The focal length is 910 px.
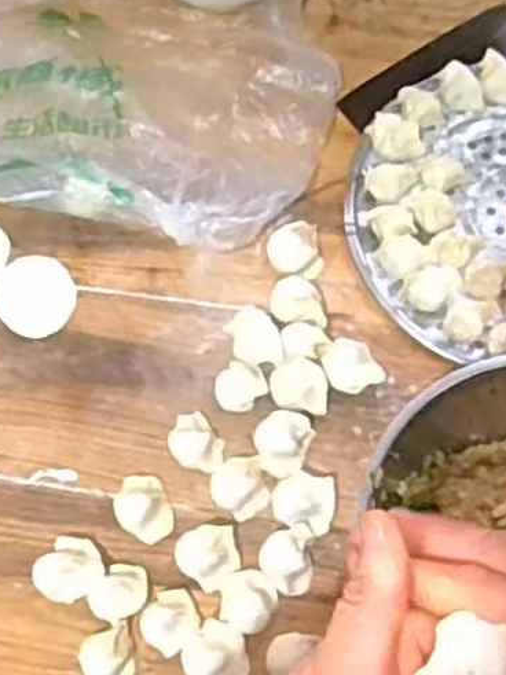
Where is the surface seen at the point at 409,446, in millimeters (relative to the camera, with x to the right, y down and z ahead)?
(107, 75, 622)

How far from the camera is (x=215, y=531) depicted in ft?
1.912

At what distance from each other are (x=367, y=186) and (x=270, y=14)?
0.192m

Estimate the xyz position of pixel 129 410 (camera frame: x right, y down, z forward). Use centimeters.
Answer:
(-8.7, 5.1, 63.9)

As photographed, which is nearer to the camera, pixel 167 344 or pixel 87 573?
pixel 87 573

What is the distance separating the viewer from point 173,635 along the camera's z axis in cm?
55.4

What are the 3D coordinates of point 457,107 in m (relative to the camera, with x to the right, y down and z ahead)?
(0.163, -0.182, 0.736)

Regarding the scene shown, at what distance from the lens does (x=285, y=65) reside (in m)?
0.732

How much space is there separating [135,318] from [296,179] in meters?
0.163

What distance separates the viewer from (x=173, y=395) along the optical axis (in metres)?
0.645

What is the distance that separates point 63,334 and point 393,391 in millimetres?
242

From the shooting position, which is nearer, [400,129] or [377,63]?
[400,129]

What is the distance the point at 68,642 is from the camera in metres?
0.570

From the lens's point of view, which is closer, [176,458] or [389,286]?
[176,458]

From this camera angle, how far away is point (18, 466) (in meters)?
0.625

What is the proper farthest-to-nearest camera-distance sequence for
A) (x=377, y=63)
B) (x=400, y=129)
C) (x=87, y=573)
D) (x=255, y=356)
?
1. (x=377, y=63)
2. (x=400, y=129)
3. (x=255, y=356)
4. (x=87, y=573)

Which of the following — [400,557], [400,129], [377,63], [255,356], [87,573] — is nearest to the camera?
[400,557]

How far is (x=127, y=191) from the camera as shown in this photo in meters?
0.667

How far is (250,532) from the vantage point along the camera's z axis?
1.989ft

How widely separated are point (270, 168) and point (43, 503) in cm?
30.2

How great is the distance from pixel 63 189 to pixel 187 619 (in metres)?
0.326

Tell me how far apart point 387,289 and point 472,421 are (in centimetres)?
11.9

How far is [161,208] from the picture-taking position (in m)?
0.669
